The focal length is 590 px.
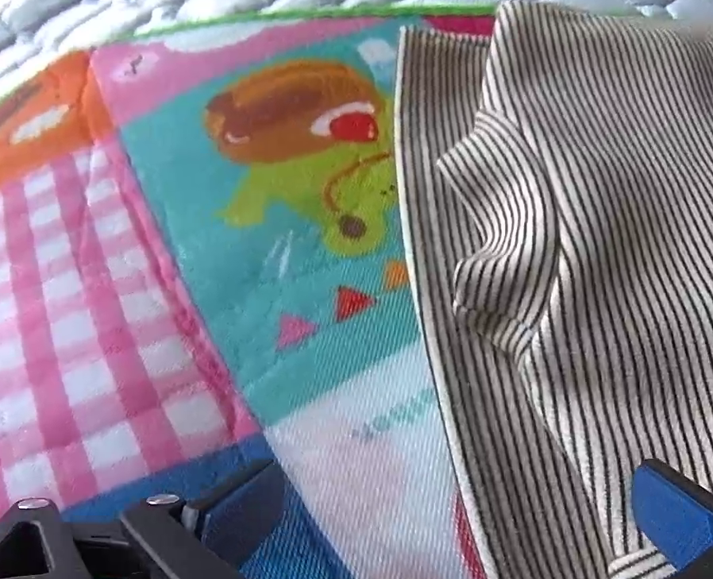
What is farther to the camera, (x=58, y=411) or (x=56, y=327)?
(x=56, y=327)

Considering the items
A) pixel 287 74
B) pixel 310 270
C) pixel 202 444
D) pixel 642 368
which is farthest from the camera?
pixel 287 74

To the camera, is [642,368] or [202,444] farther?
[202,444]

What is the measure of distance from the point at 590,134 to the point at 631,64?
61 millimetres

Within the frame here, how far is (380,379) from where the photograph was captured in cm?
20.2

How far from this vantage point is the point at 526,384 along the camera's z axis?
7.19 inches

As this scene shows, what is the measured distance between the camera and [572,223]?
18.8 centimetres

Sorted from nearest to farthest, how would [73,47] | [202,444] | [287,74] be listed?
[202,444]
[287,74]
[73,47]

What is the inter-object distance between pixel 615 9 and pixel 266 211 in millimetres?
295

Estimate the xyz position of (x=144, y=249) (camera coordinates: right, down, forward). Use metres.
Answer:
(-0.092, -0.018, 0.246)

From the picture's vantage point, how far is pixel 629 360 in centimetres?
16.8

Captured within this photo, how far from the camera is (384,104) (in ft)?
0.96

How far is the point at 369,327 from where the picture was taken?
215mm

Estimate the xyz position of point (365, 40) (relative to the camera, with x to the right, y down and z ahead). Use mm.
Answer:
(1, -147, 331)

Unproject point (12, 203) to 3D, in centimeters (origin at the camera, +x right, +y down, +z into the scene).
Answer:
(-18.1, -4.6, 27.1)

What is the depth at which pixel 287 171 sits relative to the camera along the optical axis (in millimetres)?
266

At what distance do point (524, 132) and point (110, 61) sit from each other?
27.1cm

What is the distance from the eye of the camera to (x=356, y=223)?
24.5cm

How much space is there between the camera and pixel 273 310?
22.3 centimetres

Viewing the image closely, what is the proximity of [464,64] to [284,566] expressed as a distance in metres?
0.24

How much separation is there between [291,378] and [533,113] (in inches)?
5.48

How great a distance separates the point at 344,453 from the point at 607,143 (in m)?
0.15

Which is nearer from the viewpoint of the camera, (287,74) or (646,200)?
(646,200)
